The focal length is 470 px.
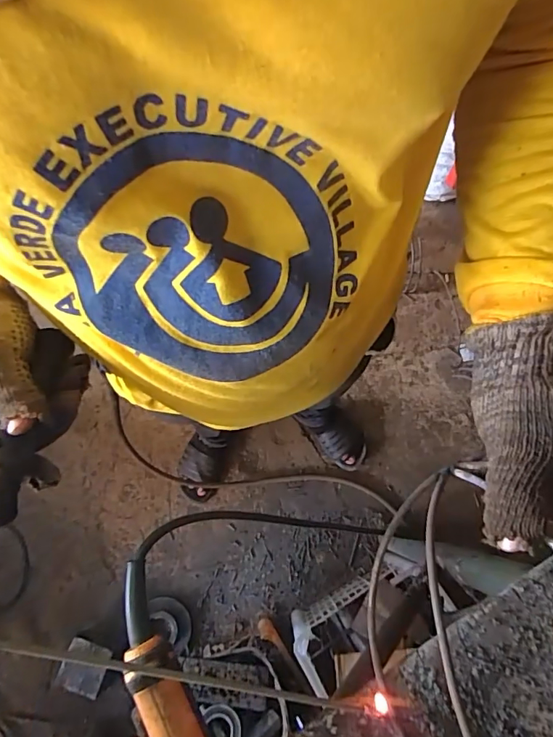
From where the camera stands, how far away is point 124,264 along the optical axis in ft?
0.79

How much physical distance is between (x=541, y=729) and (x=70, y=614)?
107.9 centimetres

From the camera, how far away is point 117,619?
110.1 cm

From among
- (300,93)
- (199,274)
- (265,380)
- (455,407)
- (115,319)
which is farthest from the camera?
(455,407)

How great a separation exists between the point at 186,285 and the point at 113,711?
1187 millimetres

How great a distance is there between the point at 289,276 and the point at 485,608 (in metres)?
0.27

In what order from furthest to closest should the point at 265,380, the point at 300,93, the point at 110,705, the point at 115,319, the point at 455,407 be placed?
the point at 455,407
the point at 110,705
the point at 265,380
the point at 115,319
the point at 300,93

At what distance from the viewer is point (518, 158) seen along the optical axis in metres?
0.29

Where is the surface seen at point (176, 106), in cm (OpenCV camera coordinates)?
(-3.7, -9.8, 17.8)

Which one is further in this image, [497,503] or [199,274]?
[497,503]

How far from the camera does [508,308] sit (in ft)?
0.95

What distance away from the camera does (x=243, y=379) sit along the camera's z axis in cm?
29.3

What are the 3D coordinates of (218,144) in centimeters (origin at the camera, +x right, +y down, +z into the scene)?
(-2.4, -9.3, 19.8)

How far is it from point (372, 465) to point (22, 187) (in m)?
1.16

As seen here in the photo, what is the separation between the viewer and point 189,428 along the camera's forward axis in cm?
126.2

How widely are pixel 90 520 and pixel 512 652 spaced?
1103mm

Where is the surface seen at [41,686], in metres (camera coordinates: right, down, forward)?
(-0.559, 0.757, 1.100)

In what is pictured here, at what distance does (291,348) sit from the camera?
0.28m

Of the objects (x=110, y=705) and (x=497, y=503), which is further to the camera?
(x=110, y=705)

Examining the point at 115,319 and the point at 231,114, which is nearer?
the point at 231,114

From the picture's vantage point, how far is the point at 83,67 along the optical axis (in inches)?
6.15

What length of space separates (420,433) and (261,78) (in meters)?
1.19

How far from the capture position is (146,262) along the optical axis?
0.23 metres
